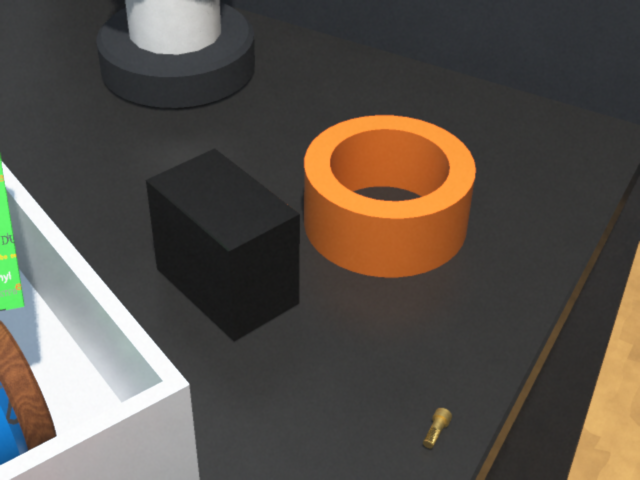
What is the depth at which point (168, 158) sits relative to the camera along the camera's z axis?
0.71m

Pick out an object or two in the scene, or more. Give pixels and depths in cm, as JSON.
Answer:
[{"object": "block", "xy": [225, 242], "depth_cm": 53.3}]

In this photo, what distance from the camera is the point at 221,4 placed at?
2.655ft

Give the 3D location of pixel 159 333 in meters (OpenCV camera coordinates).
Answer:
(-0.094, 0.055, 0.580)

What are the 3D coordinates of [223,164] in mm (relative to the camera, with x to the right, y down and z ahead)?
(-57, -44, 585)

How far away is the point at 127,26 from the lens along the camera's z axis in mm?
780

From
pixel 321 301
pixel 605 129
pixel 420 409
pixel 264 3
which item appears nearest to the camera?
pixel 420 409

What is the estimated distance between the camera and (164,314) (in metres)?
0.59

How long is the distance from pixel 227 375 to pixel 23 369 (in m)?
0.13

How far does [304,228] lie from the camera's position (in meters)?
0.65

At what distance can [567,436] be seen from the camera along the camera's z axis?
98.9cm

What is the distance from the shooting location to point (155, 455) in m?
0.47

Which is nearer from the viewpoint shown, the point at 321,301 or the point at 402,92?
the point at 321,301

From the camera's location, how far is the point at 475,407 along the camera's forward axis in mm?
543

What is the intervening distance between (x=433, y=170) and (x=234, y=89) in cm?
19.1

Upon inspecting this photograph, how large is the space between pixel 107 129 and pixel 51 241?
0.22 metres

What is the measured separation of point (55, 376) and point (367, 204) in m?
0.21

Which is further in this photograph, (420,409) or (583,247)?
(583,247)
